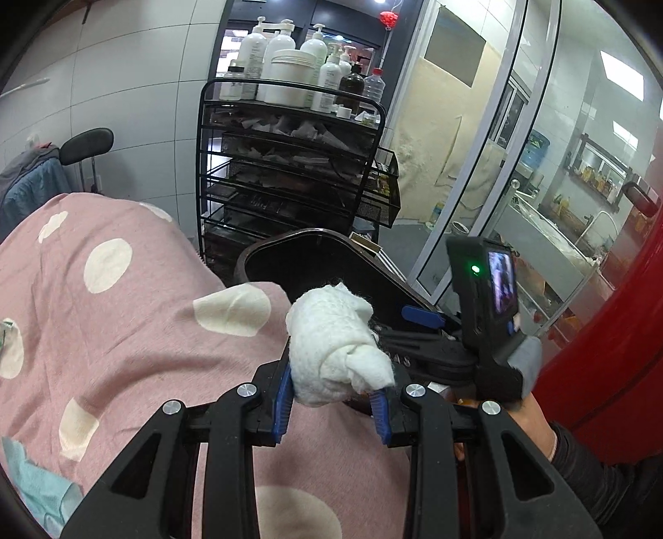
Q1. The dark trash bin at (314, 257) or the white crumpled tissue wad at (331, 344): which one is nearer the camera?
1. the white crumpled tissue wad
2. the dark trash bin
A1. 1. the white crumpled tissue wad

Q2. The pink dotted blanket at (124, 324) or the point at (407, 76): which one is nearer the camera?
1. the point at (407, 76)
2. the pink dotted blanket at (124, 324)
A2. 2. the pink dotted blanket at (124, 324)

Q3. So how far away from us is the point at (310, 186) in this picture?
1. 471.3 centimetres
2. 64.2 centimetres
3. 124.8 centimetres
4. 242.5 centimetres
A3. 2. 64.2 centimetres

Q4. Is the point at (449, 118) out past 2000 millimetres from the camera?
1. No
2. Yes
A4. 1. No

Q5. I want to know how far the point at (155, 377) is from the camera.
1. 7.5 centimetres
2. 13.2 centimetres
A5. 2. 13.2 centimetres

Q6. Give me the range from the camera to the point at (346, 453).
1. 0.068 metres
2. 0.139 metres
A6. 2. 0.139 metres

